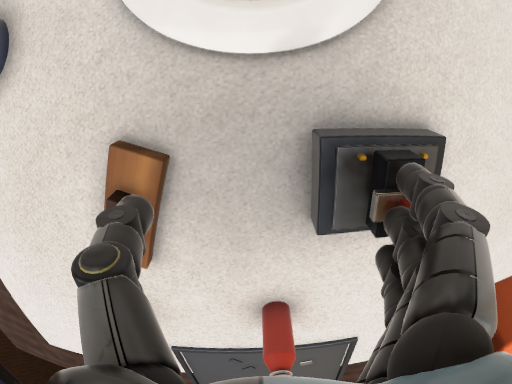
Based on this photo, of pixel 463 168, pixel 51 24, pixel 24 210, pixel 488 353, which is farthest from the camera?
pixel 24 210

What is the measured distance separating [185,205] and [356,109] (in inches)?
7.17

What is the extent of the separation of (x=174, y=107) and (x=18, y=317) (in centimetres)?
65.6

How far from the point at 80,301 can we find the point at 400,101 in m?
0.266

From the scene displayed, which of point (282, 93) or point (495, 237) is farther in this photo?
point (495, 237)

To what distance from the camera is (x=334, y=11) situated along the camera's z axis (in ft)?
0.541

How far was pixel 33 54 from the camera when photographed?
0.173 m

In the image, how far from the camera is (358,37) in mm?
180

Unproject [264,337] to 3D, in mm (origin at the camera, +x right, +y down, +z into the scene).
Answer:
(10, 165, 263)

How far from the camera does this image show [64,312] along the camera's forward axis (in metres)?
0.337

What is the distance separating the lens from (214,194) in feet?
0.791

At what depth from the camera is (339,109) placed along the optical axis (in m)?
0.208

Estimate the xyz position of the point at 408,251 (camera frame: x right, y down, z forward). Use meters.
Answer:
(0.077, 0.030, 0.113)

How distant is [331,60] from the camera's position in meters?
0.190

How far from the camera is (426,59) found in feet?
0.603

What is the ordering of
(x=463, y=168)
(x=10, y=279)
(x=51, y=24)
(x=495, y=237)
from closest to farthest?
(x=51, y=24) → (x=463, y=168) → (x=495, y=237) → (x=10, y=279)

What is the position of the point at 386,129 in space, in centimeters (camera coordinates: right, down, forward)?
(11.7, -5.6, 20.8)

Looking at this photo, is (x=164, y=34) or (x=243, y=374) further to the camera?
(x=243, y=374)

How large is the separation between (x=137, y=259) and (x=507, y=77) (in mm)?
395

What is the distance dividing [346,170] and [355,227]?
5.6 cm

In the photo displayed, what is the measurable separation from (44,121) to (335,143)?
28.9 centimetres

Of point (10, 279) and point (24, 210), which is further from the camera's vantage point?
point (10, 279)

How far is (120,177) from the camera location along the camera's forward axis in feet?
0.701
